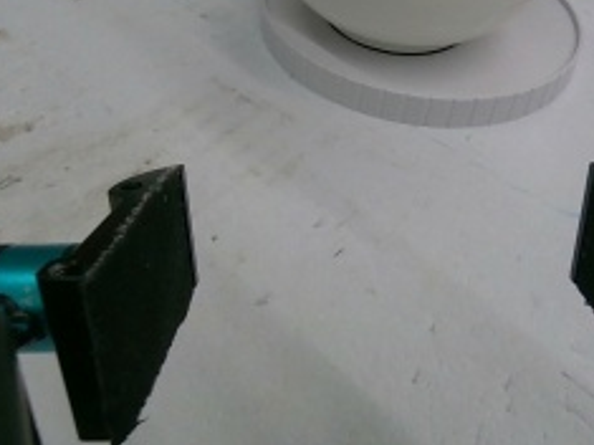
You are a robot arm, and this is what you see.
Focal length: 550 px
Is the spot at pixel (557, 223) or the spot at pixel (332, 385) the nearer one? Reply in plain English.
=> The spot at pixel (332, 385) is closest.
Compare the spot at pixel (221, 251) with the spot at pixel (206, 362): which one is closer to the camera? Reply in plain English.
=> It's the spot at pixel (206, 362).
Check whether the distance from the camera to the spot at pixel (362, 64) is below 11cm. Reply YES or NO.
=> NO
Who's farther from the camera here, the spot at pixel (527, 352) or the spot at pixel (46, 120)? Reply in plain English.
=> the spot at pixel (46, 120)
Estimate the true distance between the spot at pixel (557, 223) and the spot at pixel (46, 120). (in cm) Reply in plain English.
=> 21.1cm or so.
